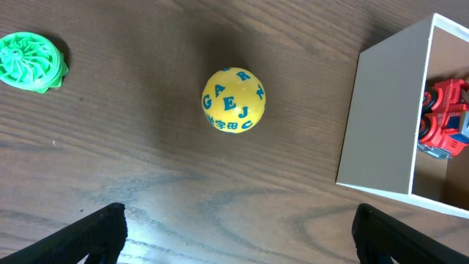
To set a cup down right next to the green ridged toy, which side of the image should it go on, right or left?
a: left b: right
Answer:
a
Suppose the planner flips the frame vertically. Which side, left or right, holds the green ridged toy?
a: left b: right
Answer:
a
